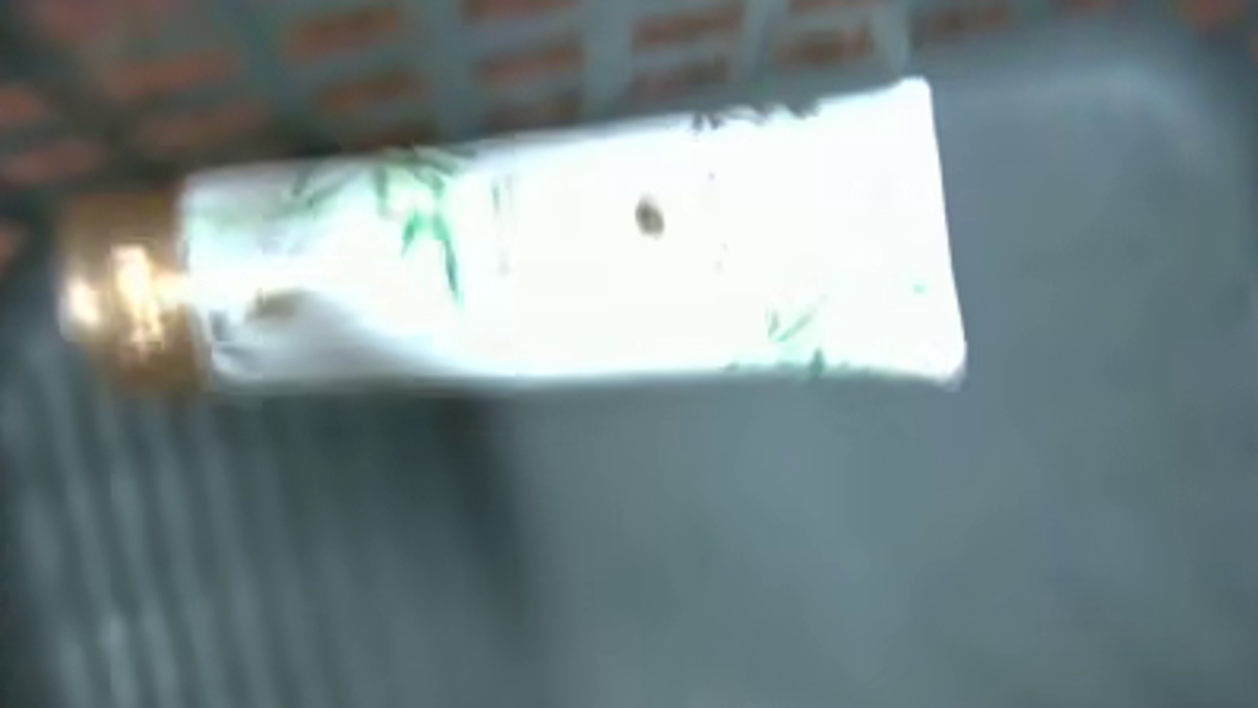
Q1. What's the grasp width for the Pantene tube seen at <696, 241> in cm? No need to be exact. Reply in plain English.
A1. roughly 6 cm

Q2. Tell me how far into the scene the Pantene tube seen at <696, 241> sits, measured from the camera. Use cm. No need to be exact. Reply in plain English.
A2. Somewhere near 24 cm.

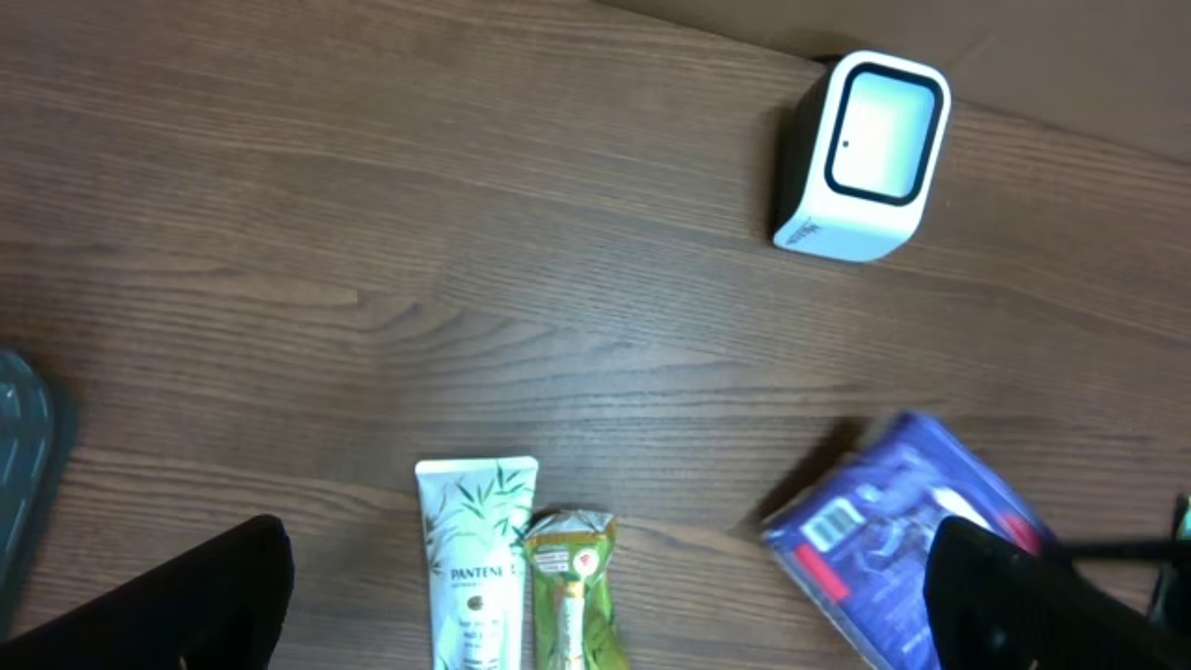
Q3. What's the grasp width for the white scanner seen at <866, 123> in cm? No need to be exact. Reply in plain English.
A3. roughly 11 cm

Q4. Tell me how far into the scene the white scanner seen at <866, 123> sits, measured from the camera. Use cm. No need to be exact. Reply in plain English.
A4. Somewhere near 40 cm.

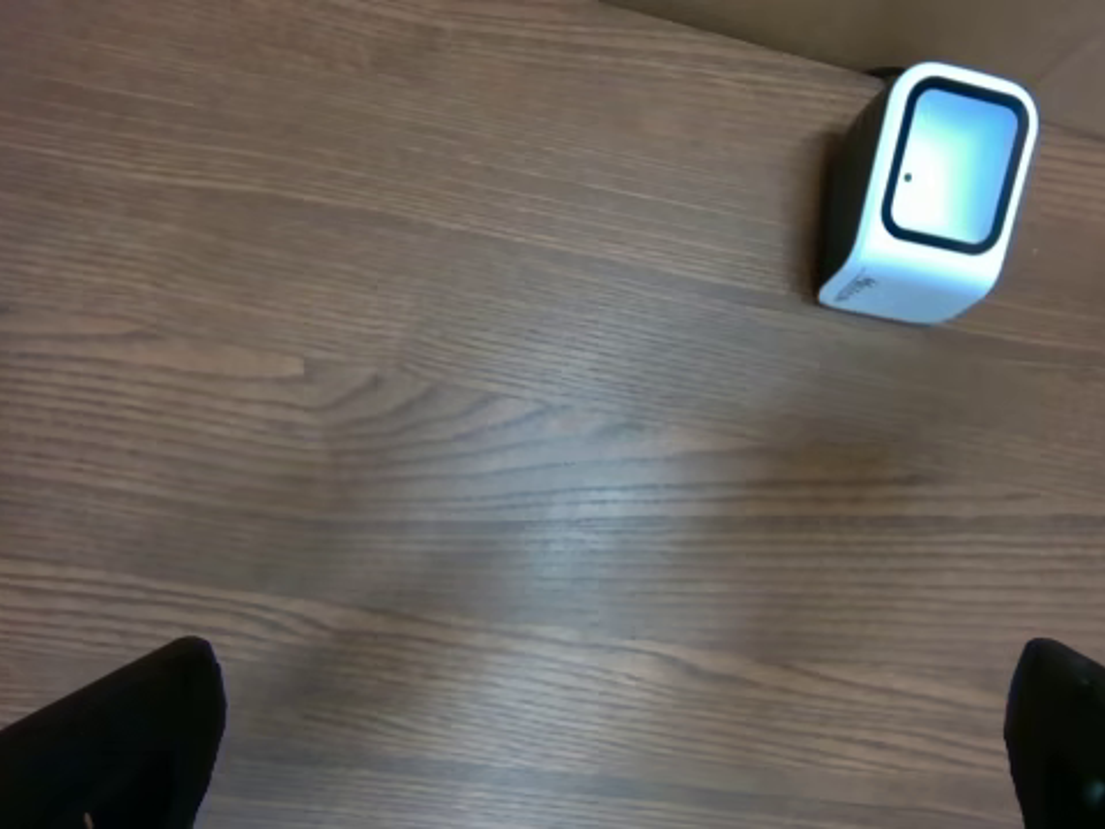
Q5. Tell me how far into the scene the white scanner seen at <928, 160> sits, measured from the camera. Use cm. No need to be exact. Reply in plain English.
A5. Somewhere near 40 cm.

